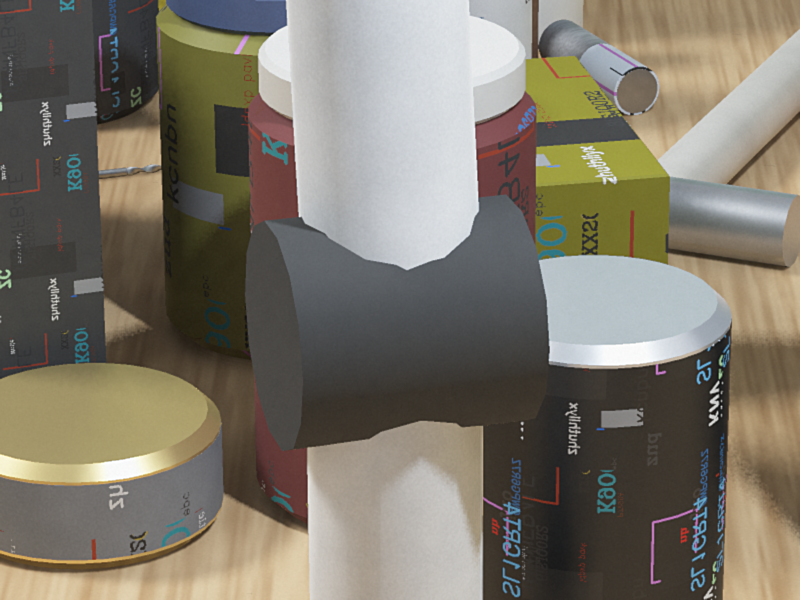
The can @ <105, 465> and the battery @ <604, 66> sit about 456 mm from each other.
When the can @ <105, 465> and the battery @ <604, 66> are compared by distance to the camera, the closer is the can.
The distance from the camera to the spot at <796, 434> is 1164 mm.
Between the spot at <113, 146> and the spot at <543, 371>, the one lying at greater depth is the spot at <113, 146>.
